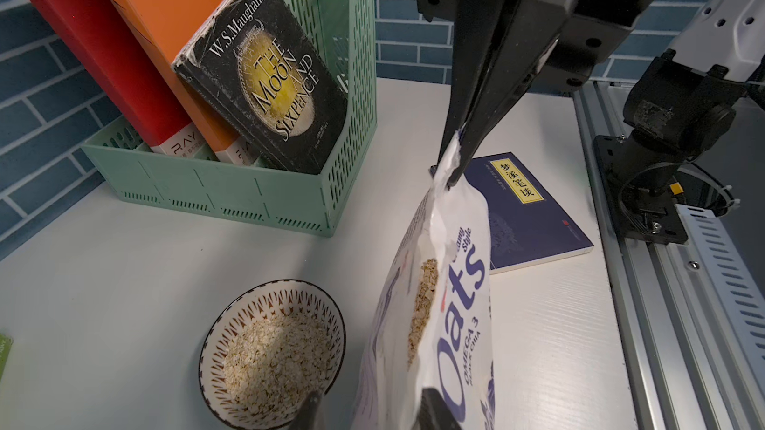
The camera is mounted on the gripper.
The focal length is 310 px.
What side-to-side motion aligns the claw with the black book @ (250, 63)?
(1) 12.2 cm to the right
(2) 12.2 cm to the left
2
hmm, the white pouch... left of my hand or right?
(1) left
(2) right
2
For pointing straight at the white pouch, is the needed shift up or down in the camera frame?
(1) down
(2) up
2
Ignoring left-right and up-down, how far ahead of the fingers along the approach axis is the black book @ (250, 63)?
(1) 55.9 cm
(2) 111.3 cm
(3) 28.1 cm
3
